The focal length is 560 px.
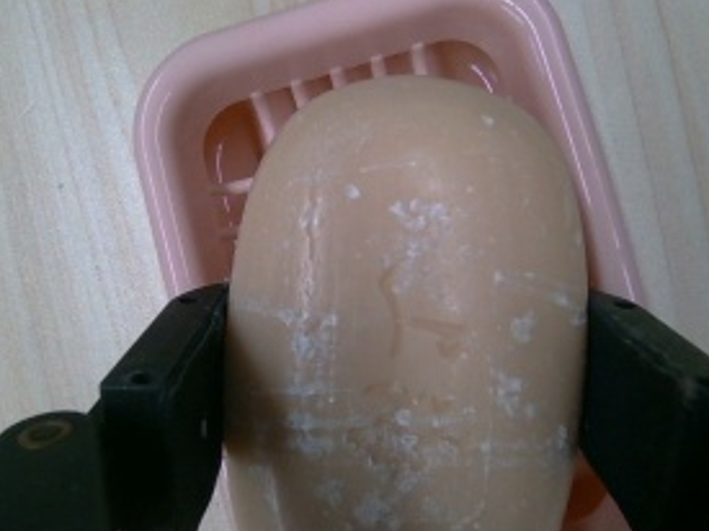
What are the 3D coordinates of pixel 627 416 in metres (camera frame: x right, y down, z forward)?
(0.036, 0.020, 0.075)

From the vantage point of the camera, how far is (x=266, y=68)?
0.11 metres

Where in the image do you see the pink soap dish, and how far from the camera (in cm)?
(184, 114), 10.8 cm

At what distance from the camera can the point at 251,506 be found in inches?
3.11

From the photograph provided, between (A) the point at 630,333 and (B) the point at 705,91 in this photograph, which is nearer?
(A) the point at 630,333

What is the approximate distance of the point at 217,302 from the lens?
85mm

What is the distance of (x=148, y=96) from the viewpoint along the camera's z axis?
10.7 cm

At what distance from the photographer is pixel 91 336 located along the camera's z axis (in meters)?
0.14

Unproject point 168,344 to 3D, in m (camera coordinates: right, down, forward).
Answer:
(-0.024, 0.010, 0.073)

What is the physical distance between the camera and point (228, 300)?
84 millimetres

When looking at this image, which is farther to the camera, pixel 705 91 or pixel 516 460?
pixel 705 91

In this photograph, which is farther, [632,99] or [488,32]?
[632,99]

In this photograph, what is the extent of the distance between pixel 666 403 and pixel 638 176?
0.08m

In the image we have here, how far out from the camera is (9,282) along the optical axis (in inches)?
5.61

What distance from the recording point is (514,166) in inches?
3.05
